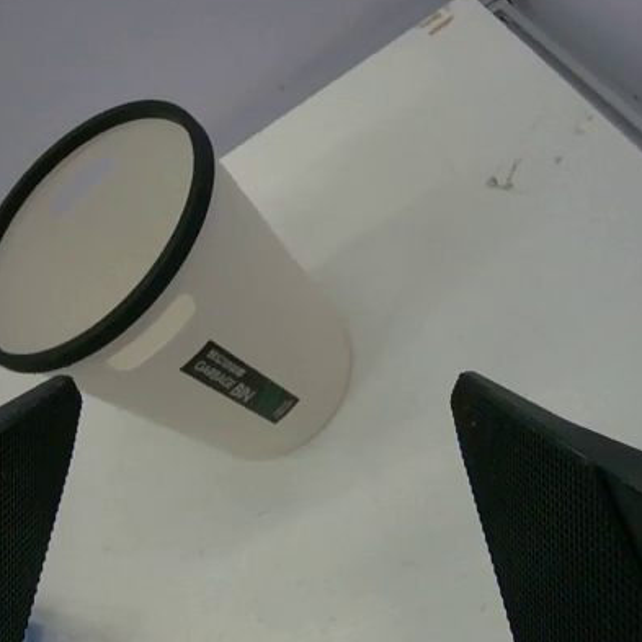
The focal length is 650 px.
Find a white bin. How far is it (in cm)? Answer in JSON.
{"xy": [237, 342], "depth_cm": 41.2}
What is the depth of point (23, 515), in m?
0.116
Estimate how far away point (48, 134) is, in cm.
72.1
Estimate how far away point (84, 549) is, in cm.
59.5
